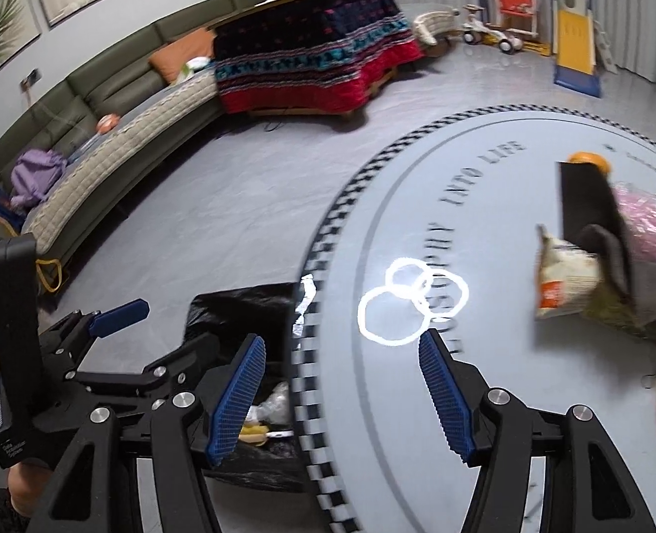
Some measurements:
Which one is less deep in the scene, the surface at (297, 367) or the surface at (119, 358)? the surface at (297, 367)
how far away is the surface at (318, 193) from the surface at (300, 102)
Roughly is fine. 648 mm
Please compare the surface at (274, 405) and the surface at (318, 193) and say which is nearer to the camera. the surface at (274, 405)
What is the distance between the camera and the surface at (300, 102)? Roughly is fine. 1405 mm
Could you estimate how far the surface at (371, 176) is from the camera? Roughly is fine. 388 mm
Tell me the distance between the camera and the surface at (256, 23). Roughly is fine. 1122 mm
